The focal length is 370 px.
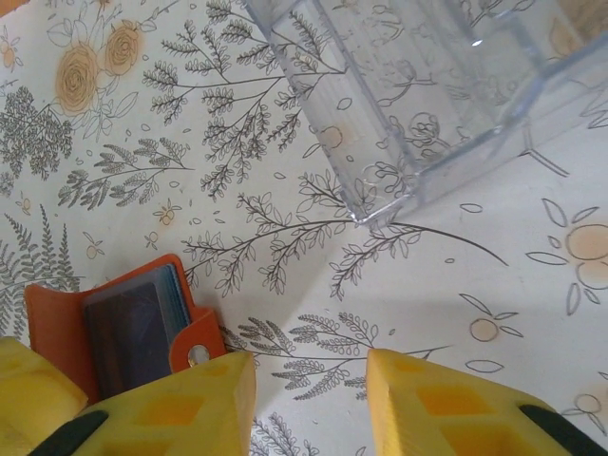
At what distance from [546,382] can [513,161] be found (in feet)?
0.24

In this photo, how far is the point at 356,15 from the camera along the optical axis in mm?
143

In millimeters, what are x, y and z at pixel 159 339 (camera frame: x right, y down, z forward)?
(-71, 54, 177)

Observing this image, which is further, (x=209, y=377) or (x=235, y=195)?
(x=235, y=195)

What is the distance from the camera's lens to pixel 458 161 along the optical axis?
0.420ft

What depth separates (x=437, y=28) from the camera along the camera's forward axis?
130 mm

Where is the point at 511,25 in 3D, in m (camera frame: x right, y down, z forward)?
(0.067, -0.066, 0.120)

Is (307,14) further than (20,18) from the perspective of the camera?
No

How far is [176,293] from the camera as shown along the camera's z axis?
0.18 m

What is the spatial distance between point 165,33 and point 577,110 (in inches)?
7.22

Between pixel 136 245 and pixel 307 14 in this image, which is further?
pixel 136 245

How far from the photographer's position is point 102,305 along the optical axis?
0.625ft

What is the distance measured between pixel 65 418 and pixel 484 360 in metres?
0.13

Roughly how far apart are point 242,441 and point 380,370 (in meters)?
0.03

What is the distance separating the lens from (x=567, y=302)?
0.376 feet

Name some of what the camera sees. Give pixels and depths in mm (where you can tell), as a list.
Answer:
- dark card (134, 328): 182 mm
- orange card holder (57, 318)

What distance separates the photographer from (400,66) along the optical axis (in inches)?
5.37

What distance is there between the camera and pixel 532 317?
119 millimetres
